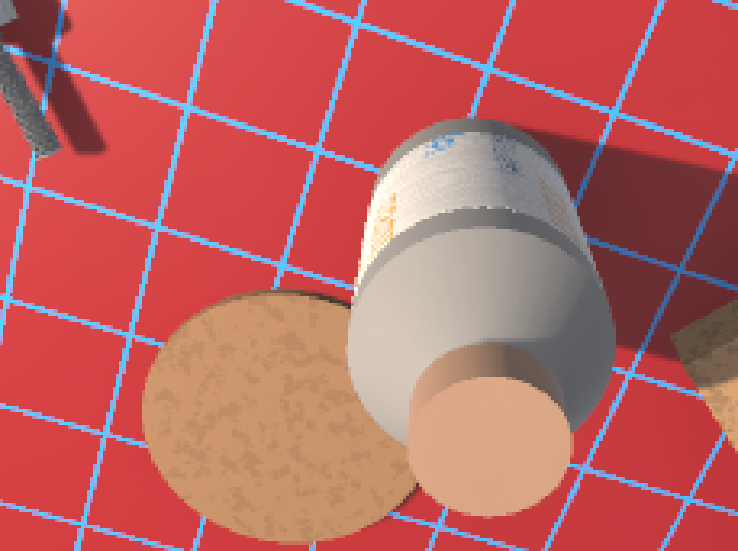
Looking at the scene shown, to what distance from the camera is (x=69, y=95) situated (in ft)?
0.947

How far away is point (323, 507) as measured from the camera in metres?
0.335

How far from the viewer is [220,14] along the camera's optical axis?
0.277 metres

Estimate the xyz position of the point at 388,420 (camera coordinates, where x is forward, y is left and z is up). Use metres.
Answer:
(0.216, -0.004, -0.031)

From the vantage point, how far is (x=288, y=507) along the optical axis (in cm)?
33.6

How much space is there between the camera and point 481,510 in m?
0.191

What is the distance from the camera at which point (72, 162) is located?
0.297m

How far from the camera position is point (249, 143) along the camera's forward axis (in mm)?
291

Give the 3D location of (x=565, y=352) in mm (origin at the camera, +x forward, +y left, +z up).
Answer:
(199, -39, -15)

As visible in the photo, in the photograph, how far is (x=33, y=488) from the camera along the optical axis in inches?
13.49
